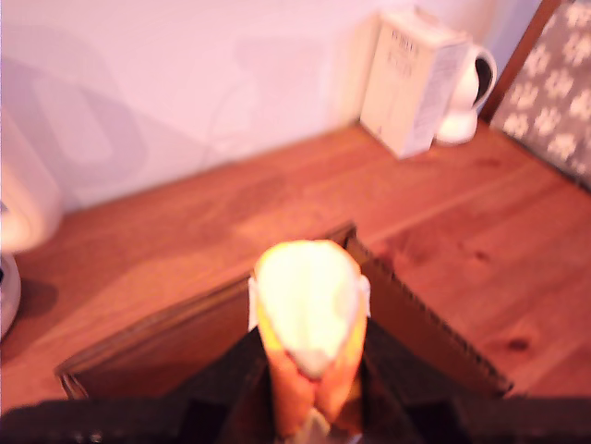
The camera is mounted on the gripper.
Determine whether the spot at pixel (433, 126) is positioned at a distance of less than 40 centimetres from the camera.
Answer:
no
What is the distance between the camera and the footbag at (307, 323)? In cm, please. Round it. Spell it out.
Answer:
nine centimetres
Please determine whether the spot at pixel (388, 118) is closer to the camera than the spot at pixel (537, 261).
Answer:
no
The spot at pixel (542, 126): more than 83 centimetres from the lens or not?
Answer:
no
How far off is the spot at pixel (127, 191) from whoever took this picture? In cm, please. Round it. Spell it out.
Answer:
forty-six centimetres
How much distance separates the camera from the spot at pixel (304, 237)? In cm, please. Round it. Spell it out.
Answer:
forty-four centimetres
